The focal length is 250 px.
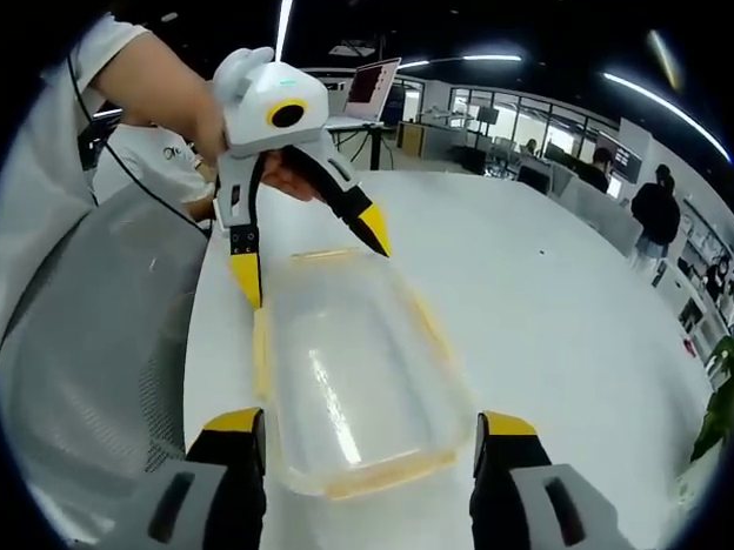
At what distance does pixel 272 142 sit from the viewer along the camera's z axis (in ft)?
0.543

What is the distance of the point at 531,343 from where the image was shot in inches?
9.31

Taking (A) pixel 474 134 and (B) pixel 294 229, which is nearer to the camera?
(B) pixel 294 229

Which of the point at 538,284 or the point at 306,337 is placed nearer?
the point at 306,337

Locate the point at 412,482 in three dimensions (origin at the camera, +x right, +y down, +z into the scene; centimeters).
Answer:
(3.3, 14.9, 13.0)

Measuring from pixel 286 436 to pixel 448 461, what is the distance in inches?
5.01

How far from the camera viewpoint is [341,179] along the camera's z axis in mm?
202

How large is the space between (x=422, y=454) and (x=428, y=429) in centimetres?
2.2

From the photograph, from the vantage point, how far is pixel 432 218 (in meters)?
0.468

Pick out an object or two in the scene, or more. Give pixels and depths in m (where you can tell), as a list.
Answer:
- grey mesh chair [93, 334]
- white table [554, 299]: 0.304 m
- clear plastic food container [347, 375]

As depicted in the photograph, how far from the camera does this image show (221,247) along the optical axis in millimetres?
349

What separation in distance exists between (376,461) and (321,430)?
1.91 inches

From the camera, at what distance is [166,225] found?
281 millimetres

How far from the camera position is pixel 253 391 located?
0.587 ft

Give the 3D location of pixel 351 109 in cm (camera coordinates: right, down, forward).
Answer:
(-5.9, -63.7, 79.6)

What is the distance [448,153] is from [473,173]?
69.1 centimetres

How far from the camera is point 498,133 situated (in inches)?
167.70

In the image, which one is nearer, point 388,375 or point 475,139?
point 388,375
